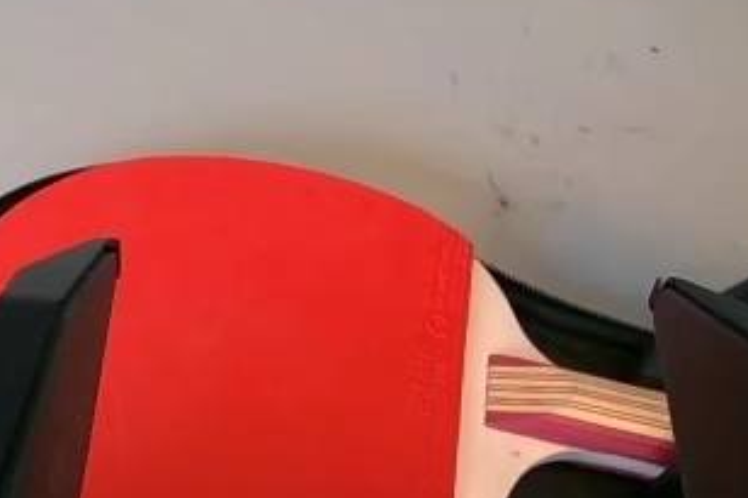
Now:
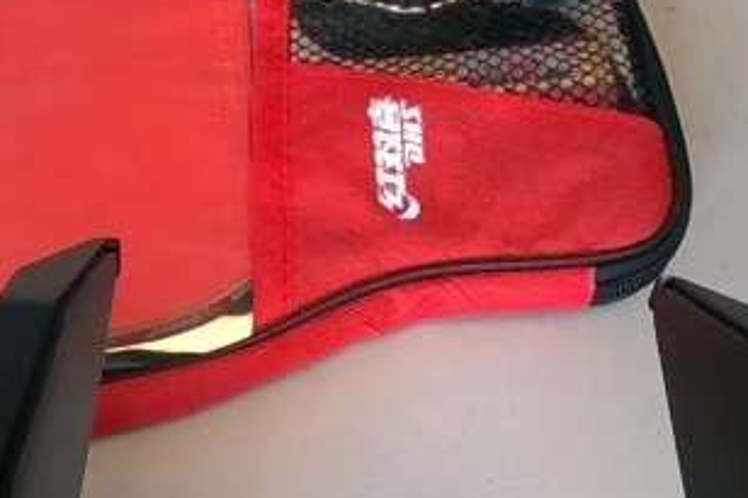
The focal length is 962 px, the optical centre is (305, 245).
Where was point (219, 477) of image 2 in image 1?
out of view
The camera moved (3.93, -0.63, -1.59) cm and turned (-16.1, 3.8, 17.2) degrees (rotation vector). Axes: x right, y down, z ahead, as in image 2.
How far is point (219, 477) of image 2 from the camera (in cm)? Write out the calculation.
Match in image 1: out of view, so can't triangulate
Estimated depth ≈ 25.3 cm
